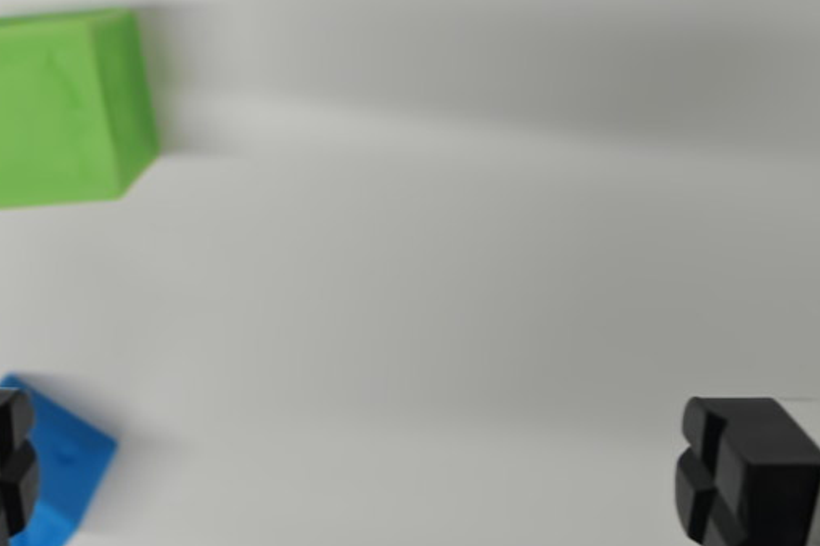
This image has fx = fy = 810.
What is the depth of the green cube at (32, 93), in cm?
24.1
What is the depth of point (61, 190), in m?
0.251
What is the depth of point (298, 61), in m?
0.293
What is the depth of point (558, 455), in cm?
34.2
